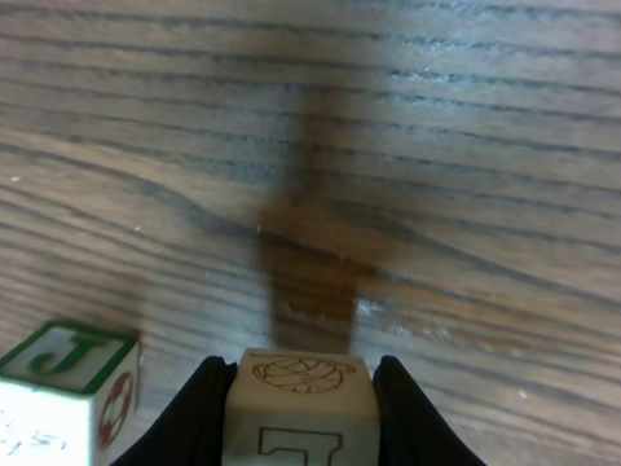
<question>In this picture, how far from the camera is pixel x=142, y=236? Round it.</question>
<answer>Depth: 12 centimetres.</answer>
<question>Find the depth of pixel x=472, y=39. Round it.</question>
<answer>I'd estimate 10 centimetres.</answer>
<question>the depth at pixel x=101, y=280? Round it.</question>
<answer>It's 12 centimetres away.</answer>
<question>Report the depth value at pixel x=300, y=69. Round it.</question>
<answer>It's about 10 centimetres away.</answer>
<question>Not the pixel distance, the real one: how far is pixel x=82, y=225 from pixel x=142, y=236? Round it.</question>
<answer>approx 2 centimetres</answer>
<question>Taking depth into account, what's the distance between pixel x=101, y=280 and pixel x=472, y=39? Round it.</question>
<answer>I get 12 centimetres.</answer>
